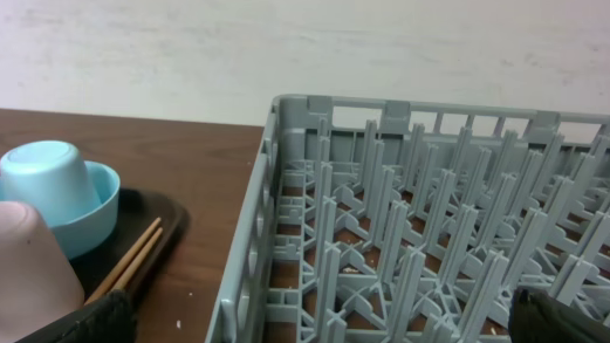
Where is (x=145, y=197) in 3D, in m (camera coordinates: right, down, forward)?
(-0.169, 0.028, 0.406)

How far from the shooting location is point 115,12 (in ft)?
1.733

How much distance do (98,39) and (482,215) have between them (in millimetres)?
553

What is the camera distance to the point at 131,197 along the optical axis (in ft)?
1.329

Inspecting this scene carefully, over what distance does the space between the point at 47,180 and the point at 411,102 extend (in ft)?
1.165

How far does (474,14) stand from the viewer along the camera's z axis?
0.500 meters

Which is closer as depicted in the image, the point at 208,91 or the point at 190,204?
the point at 190,204

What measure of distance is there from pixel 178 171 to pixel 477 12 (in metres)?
0.437

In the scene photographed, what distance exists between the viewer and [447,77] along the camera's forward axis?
0.542 m

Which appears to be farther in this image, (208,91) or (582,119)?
(208,91)

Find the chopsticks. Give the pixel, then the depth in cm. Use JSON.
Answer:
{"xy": [131, 255], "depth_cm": 32.6}

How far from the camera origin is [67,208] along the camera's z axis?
12.35 inches

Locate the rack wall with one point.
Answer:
[249, 266]

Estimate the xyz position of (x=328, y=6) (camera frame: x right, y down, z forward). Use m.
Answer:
(0.031, -0.219, 0.508)

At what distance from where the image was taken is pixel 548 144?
417mm

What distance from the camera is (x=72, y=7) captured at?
0.529 metres

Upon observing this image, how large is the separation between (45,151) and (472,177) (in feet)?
1.278

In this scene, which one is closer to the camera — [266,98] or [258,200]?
[258,200]

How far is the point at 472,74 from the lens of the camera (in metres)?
0.537
